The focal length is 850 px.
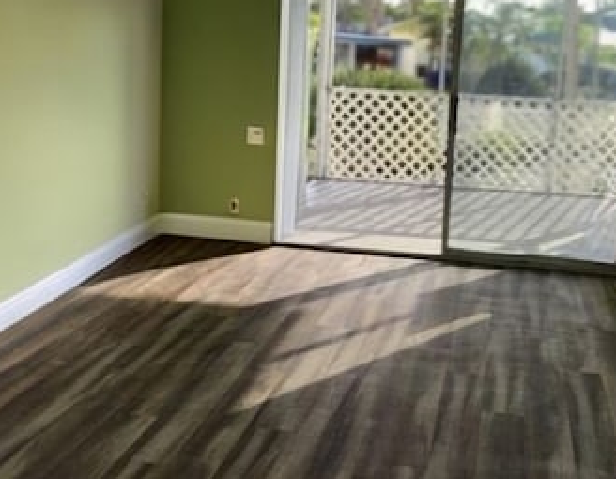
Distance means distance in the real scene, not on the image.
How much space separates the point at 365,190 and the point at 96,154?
3679 mm

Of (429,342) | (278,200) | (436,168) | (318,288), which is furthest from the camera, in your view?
(436,168)

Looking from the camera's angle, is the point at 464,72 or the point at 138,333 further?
the point at 464,72

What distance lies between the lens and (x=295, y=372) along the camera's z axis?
3.77m

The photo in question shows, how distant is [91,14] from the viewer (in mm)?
4784

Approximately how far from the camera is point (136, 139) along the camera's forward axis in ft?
18.3

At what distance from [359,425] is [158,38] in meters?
3.46

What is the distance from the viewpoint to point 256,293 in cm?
487

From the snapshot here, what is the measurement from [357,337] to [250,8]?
257 centimetres

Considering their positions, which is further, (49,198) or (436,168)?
(436,168)

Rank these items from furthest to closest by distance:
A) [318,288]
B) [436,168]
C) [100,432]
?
[436,168] → [318,288] → [100,432]

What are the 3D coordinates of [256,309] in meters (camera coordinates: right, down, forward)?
(-0.27, 0.37, 4.61)

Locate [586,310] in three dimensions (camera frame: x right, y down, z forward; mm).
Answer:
(1589, 407, 4729)

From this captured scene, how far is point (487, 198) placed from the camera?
225 inches

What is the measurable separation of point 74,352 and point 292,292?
1386 mm

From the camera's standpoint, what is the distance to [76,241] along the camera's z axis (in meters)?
4.91

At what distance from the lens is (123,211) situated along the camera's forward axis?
551 cm

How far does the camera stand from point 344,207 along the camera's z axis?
24.4ft

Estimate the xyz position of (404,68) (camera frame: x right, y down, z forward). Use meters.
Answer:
(1.35, -2.38, 11.71)

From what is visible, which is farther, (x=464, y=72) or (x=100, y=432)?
(x=464, y=72)

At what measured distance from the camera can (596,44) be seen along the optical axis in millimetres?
5294

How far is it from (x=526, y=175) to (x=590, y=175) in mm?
421

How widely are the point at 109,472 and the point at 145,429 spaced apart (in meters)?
0.33
